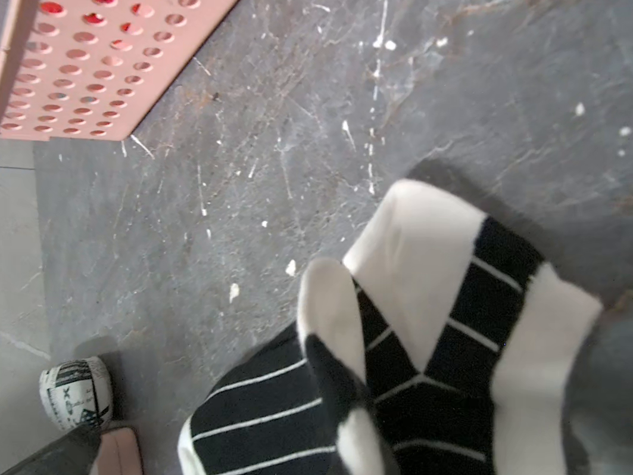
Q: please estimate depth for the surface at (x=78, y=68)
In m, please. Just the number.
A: 0.233
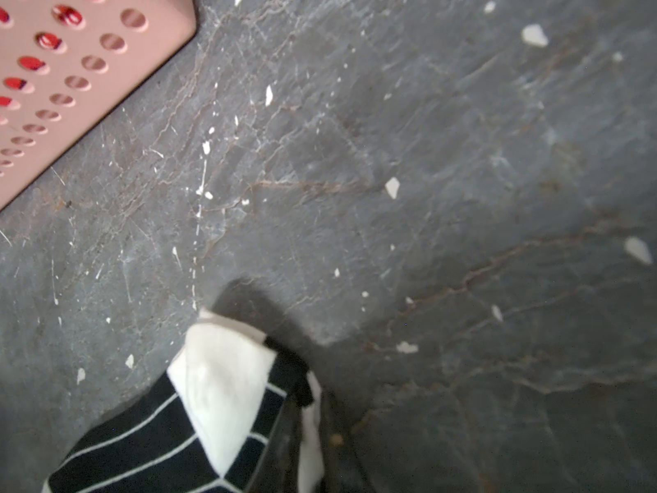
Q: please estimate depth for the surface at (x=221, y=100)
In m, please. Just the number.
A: 0.118
